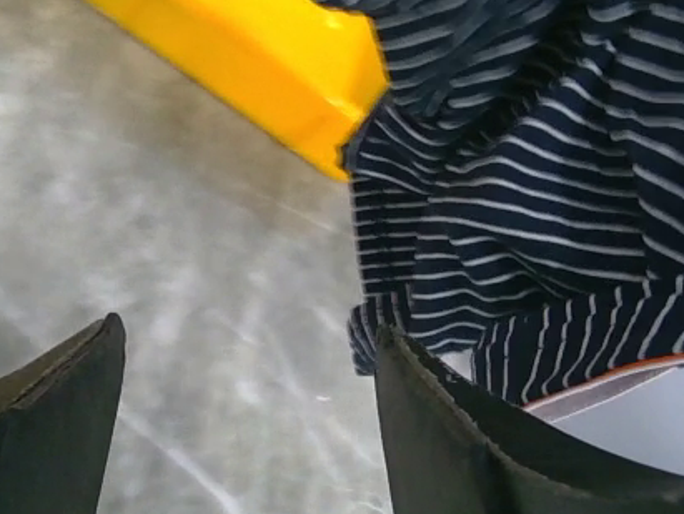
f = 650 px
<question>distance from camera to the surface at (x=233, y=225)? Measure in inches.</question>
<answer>14.7 inches</answer>
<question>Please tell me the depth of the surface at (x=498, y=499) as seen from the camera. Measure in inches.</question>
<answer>2.8 inches</answer>
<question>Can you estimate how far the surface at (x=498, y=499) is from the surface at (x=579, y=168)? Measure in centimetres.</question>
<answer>8.9 centimetres</answer>
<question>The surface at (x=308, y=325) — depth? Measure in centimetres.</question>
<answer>38.0 centimetres</answer>
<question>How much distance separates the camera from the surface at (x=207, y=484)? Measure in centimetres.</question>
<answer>30.2 centimetres</answer>
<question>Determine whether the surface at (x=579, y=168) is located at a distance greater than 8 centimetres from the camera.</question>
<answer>yes</answer>
